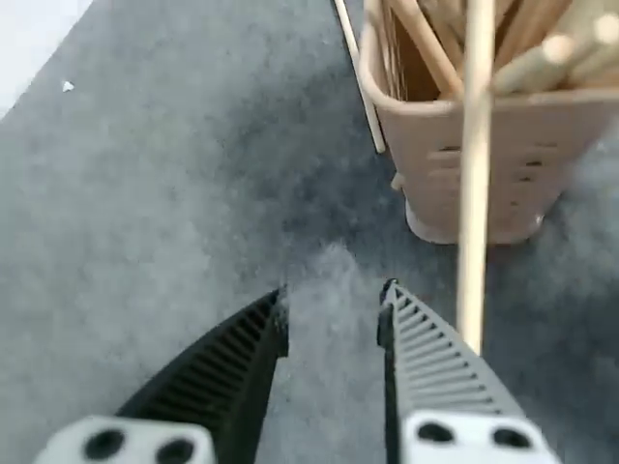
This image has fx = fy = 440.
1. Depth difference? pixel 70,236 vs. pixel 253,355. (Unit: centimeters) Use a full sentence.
The front-to-back separation from pixel 253,355 back to pixel 70,236 is 23cm.
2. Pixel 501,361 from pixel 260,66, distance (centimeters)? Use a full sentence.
A string stretched from pixel 501,361 to pixel 260,66 would measure 25cm.
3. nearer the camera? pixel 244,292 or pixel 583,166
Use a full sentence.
Weighing pixel 244,292 against pixel 583,166 for camera distance, the nearer is pixel 583,166.
